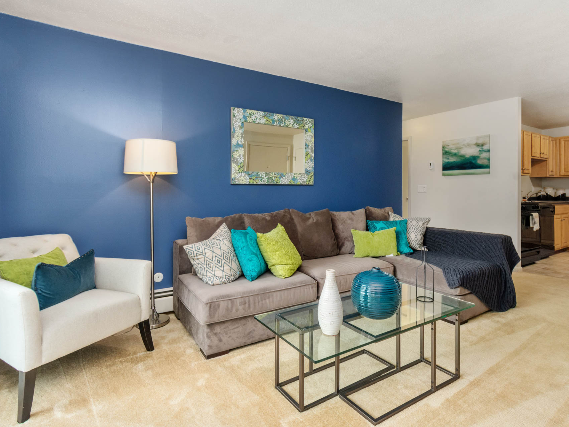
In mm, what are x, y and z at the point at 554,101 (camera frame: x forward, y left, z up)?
(4507, -3649, 1517)

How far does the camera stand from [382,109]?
14.6ft

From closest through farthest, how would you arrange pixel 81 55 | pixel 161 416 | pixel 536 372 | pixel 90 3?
pixel 161 416
pixel 536 372
pixel 90 3
pixel 81 55

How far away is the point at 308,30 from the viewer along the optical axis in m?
2.60

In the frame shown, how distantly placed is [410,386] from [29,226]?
281 cm

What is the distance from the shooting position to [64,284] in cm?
206

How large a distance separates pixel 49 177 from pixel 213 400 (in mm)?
2066

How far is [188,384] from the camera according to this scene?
1.92 m

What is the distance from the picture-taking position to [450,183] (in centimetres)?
518

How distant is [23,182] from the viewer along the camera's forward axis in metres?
2.57

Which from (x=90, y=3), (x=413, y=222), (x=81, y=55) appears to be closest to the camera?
(x=90, y=3)

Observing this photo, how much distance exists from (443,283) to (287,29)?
2332 millimetres

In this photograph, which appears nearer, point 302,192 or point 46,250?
point 46,250

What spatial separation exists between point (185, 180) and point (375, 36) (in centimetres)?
201

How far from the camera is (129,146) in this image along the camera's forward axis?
2678 millimetres

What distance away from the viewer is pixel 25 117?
2.56 metres

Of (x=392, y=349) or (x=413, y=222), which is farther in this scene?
(x=413, y=222)

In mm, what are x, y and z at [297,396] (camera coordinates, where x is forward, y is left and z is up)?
(1759, -70, -940)

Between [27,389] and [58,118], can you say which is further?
[58,118]

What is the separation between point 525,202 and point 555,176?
2157mm

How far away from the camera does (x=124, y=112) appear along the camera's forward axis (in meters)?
2.89

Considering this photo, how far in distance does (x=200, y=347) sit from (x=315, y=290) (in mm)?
909

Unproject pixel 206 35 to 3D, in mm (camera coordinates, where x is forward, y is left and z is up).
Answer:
(2727, 612, 1399)
